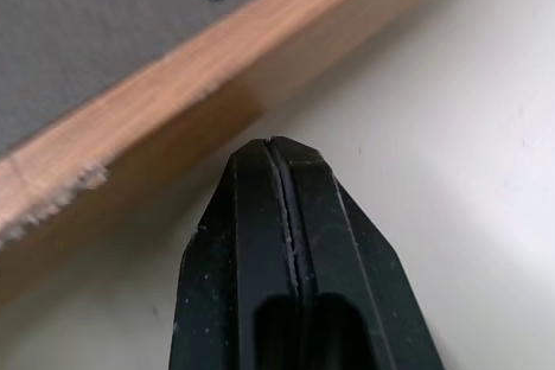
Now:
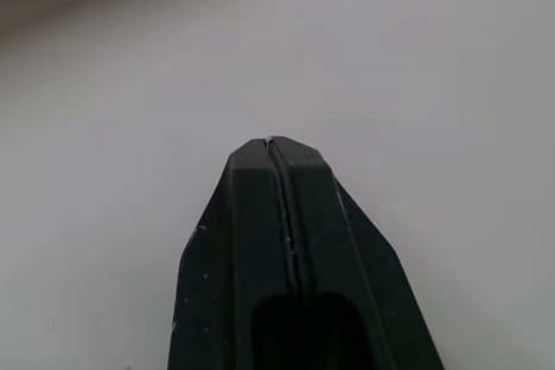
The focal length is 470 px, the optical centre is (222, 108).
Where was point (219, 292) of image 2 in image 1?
on the gripper
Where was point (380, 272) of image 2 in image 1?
on the gripper
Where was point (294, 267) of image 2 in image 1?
on the gripper
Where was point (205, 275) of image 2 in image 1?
on the gripper
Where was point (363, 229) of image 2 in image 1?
on the gripper
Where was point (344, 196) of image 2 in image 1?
on the gripper
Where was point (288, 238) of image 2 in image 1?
on the gripper
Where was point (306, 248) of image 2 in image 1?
on the gripper
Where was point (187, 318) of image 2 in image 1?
on the gripper
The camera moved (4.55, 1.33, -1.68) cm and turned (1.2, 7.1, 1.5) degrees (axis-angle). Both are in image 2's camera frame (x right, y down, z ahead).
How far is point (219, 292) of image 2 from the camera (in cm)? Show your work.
In image 1: it moves with the camera, so can't triangulate
Depth by eye: about 6.1 cm
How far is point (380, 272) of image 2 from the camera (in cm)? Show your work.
In image 1: it moves with the camera, so can't triangulate
Depth by eye: about 6.3 cm
